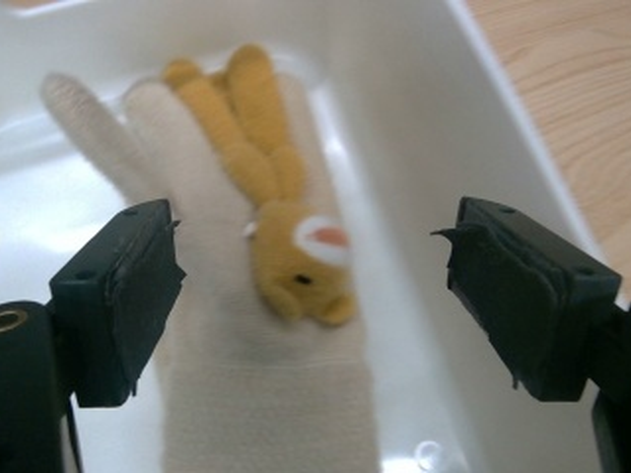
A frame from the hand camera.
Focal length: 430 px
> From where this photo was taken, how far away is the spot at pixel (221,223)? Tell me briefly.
17.3cm, roughly.
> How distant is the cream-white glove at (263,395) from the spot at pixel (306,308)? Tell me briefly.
3.5cm or so.
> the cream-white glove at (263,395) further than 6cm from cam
yes
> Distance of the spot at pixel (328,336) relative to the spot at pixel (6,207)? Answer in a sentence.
It's about 15.9cm.
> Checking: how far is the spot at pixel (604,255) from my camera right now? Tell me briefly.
Looks like 22.1cm.
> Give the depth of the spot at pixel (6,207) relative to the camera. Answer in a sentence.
It's about 18.9cm away.
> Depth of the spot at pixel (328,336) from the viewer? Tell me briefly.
About 16.5cm from the camera.
